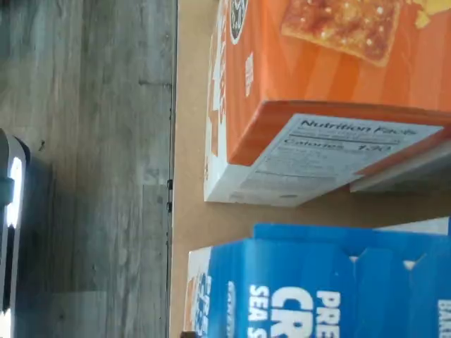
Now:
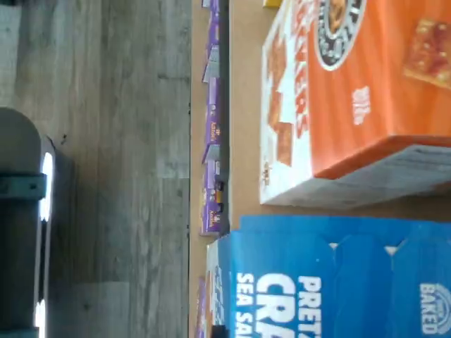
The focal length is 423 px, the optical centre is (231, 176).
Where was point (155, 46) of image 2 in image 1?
[136, 51]
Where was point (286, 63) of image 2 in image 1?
[217, 48]
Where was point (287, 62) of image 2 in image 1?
[217, 46]
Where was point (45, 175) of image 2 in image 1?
[13, 181]
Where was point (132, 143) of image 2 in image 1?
[112, 149]
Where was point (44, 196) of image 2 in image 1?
[11, 202]
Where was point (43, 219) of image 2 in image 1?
[10, 225]
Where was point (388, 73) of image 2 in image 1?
[265, 32]
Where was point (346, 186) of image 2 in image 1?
[269, 175]
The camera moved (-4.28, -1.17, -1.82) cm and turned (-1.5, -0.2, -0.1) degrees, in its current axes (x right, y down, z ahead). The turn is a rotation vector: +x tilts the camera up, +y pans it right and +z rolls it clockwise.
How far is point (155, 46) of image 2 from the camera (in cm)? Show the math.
In image 1: (136, 51)
Lens distortion: small
With the camera's turn undone = (136, 51) rotated by (1.5, 0.2, 0.1) degrees = (137, 39)
Shift in x = 137 − 155 = -18 px
Pixels from centre = 137 − 231 = -94 px
Depth = (focal length × move right − pixels from centre × move ahead) ÷ shift = (423 × (-4.28) − (-94) × (-1.82)) ÷ (-18) = (-1810.44 − 171.08) ÷ (-18) = -1981.52 ÷ (-18) = 110.1 cm
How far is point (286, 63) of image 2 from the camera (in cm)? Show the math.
In image 1: (217, 48)
Lens distortion: small
With the camera's turn undone = (217, 48) rotated by (1.5, 0.2, 0.1) degrees = (219, 36)
Shift in x = 219 − 286 = -67 px
Pixels from centre = 219 − 231 = -12 px
Depth = (focal length × move right − pixels from centre × move ahead) ÷ shift = (423 × (-4.28) − (-12) × (-1.82)) ÷ (-67) = (-1810.44 − 21.84) ÷ (-67) = -1832.28 ÷ (-67) = 27.3 cm
